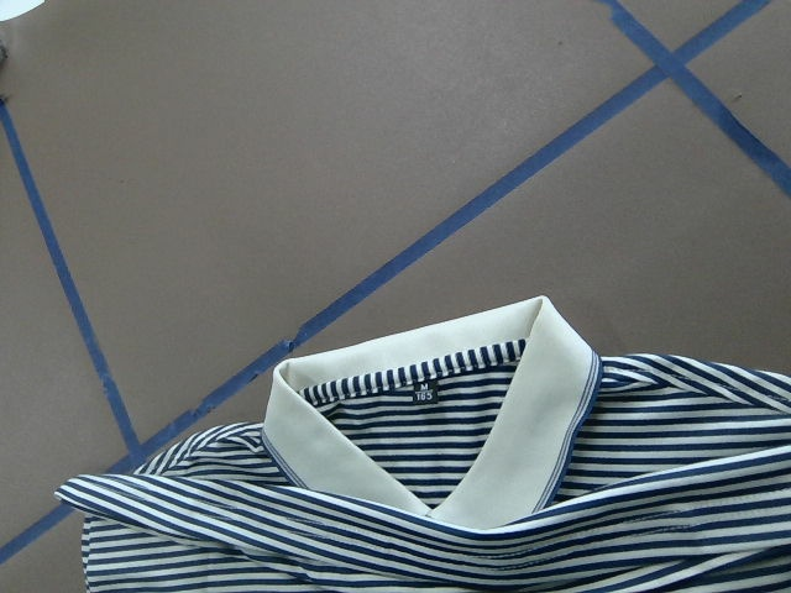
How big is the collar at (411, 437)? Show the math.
Actual span ≈ 16.2 cm
Opposite edges: (284, 469), (593, 392)
Span in the image = √((593 - 284)² + (469 - 392)²) = 318 px
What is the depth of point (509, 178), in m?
0.327
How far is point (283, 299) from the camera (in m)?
0.358
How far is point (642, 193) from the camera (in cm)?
30.1
